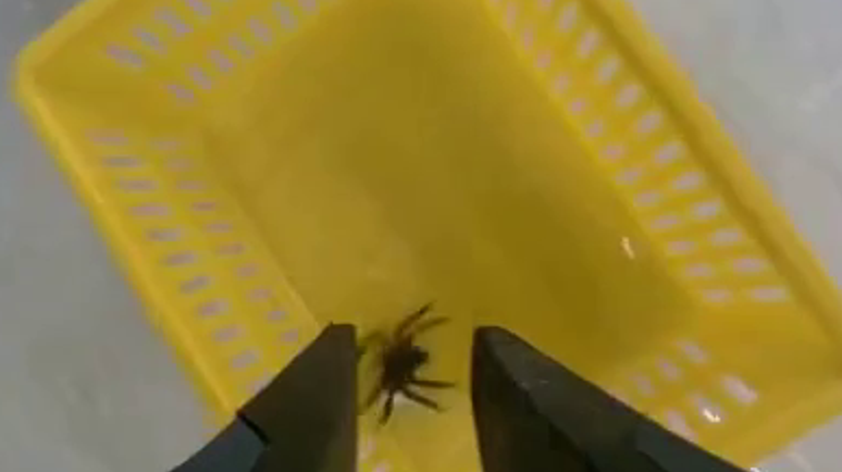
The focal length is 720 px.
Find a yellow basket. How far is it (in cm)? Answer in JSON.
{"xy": [109, 57], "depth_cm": 16.6}
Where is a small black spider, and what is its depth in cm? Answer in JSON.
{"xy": [401, 370], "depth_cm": 19.5}
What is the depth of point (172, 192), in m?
0.181
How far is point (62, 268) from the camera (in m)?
0.221
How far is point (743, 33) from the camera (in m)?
0.185
